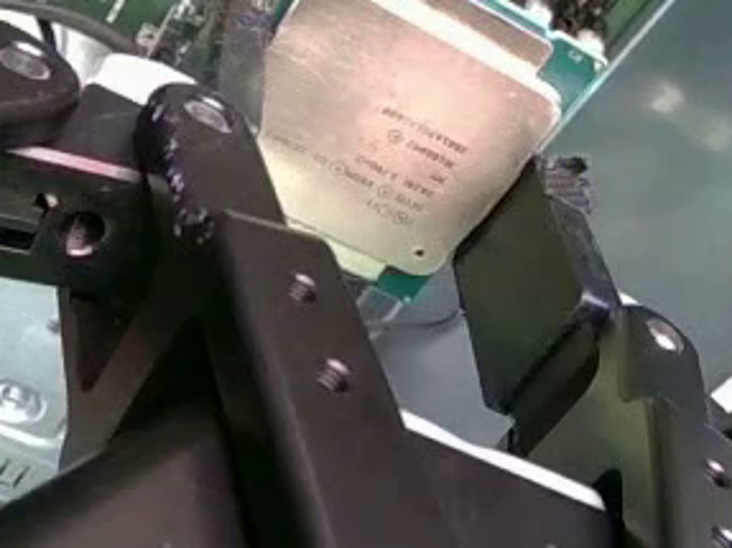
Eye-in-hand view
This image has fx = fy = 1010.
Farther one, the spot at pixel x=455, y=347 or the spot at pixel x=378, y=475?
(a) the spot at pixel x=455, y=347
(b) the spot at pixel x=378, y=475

(a)

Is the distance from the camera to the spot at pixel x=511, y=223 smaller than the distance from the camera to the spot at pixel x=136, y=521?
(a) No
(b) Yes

(a)

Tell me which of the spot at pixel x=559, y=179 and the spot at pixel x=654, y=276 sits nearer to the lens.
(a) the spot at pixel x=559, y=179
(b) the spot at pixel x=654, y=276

(a)

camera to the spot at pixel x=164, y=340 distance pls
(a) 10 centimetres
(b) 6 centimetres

(a)

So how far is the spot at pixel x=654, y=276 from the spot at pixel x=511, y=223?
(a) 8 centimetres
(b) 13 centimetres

(b)

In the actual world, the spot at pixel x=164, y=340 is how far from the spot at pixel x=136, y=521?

3 centimetres

